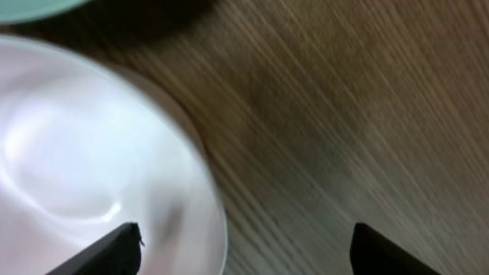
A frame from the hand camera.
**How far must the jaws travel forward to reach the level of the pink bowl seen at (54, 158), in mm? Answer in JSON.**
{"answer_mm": 47}

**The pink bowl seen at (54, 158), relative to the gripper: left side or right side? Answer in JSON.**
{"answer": "left"}

